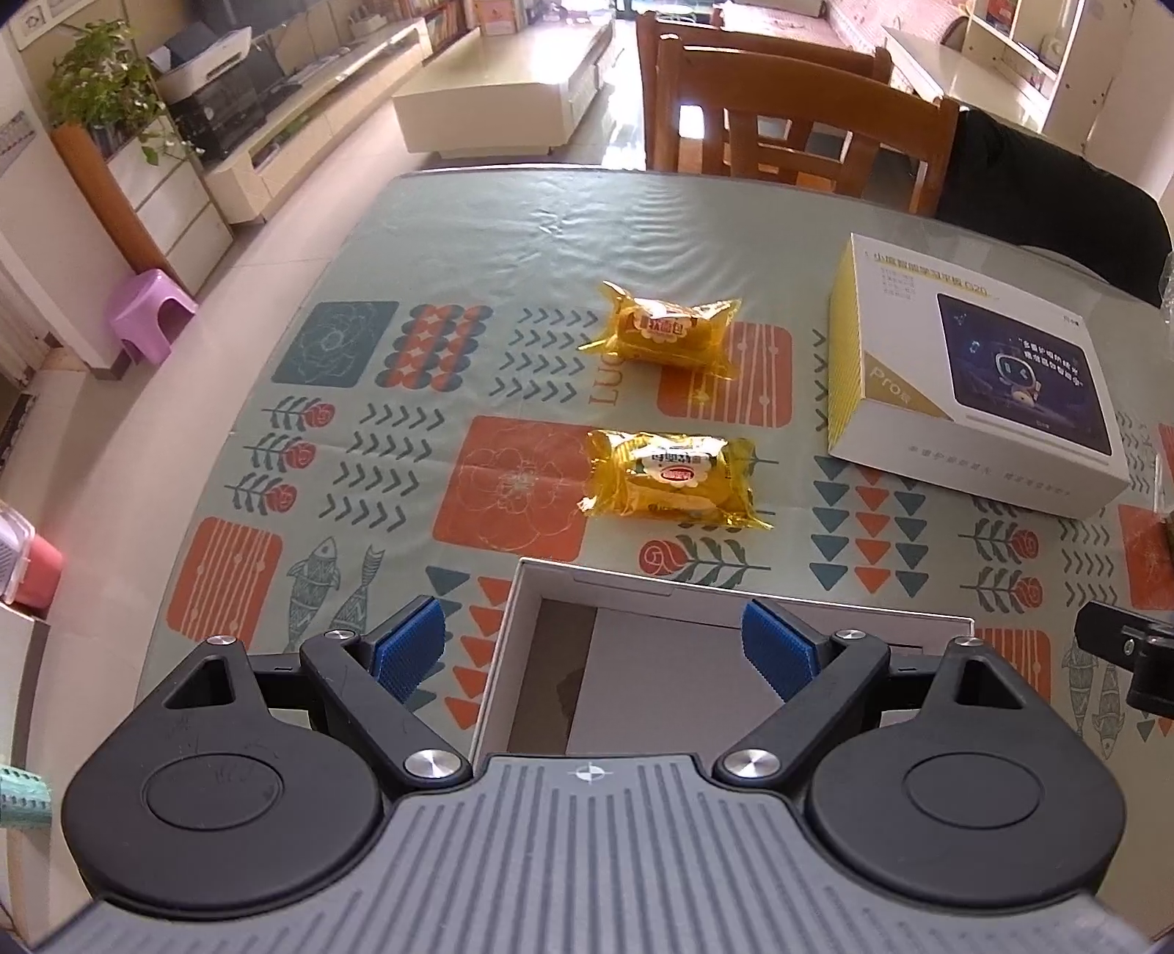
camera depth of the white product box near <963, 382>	30.5 cm
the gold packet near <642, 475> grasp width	5.4 cm
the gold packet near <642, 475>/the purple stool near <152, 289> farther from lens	the purple stool
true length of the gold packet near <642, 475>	9.9 cm
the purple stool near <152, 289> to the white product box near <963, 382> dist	231.0 cm
